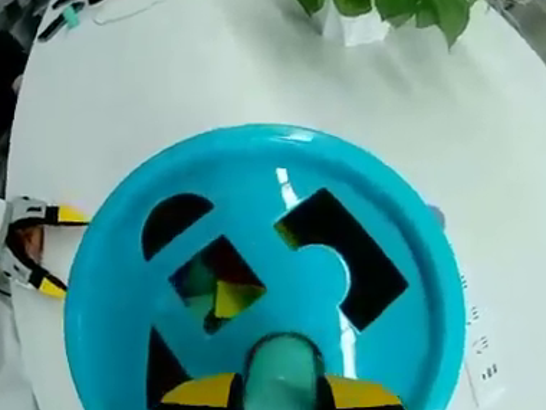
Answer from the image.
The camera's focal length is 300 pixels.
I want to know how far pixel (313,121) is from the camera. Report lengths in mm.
388 mm
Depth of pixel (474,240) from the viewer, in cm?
32.5 cm
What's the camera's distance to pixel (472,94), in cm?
41.0 cm
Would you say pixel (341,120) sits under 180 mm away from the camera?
nope
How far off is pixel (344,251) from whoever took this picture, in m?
0.134 m
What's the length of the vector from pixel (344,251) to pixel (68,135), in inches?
19.1 in
